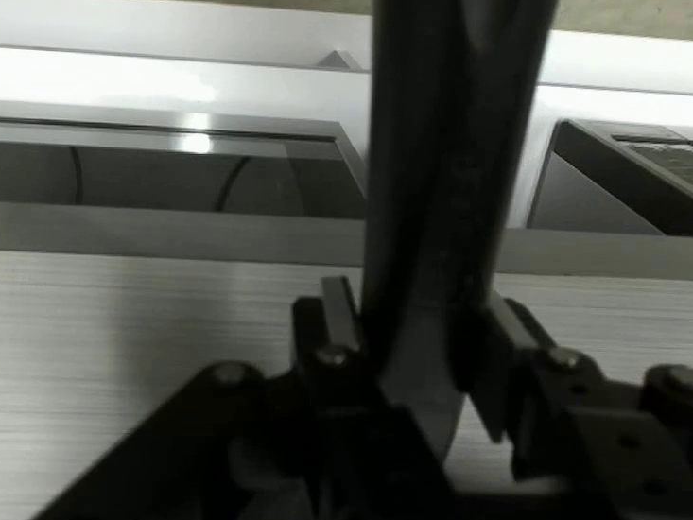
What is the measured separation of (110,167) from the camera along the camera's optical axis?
473mm

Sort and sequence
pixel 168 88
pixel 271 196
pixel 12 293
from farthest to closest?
pixel 168 88 > pixel 271 196 > pixel 12 293

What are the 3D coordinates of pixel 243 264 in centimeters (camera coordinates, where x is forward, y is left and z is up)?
(22.7, 3.4, -0.1)

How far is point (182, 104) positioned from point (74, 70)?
0.098m

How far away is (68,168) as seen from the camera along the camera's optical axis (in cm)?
46.0

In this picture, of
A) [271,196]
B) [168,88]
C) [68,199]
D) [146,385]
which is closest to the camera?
[146,385]

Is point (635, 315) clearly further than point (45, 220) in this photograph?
Yes

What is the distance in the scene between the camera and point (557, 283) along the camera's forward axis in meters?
0.251

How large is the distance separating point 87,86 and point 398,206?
21.20 inches

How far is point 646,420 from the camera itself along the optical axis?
0.354ft

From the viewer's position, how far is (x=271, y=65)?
0.619m

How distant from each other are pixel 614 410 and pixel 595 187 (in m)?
0.517

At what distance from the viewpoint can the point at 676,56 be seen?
1072 millimetres

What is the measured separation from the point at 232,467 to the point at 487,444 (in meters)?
0.190

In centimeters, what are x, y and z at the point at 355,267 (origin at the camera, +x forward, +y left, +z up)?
(23.4, -0.2, -0.2)

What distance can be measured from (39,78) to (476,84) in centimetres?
56.7

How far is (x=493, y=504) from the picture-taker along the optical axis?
9.9 centimetres

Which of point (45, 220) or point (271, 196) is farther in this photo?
point (271, 196)

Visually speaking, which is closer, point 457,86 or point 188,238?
point 457,86

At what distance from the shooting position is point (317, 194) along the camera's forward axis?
469mm

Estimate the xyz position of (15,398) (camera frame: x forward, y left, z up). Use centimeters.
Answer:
(23.7, 11.8, -4.9)

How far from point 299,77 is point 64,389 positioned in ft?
1.435

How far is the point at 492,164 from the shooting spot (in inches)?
4.83
